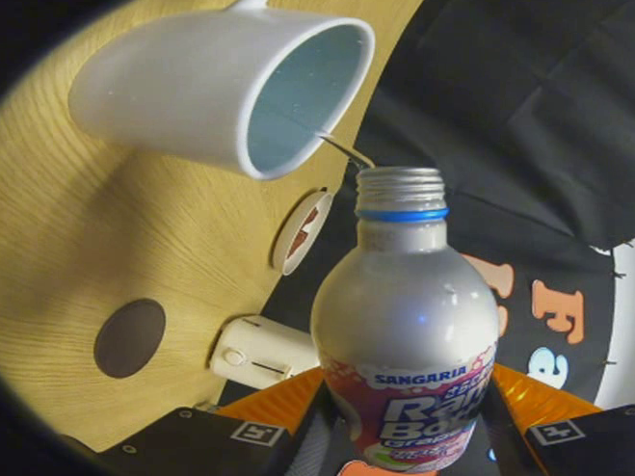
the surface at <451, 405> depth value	8.4 cm
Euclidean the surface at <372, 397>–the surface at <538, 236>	105.8 cm
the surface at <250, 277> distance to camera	48.3 cm
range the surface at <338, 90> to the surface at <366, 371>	13.6 cm
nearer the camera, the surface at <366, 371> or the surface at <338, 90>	the surface at <366, 371>
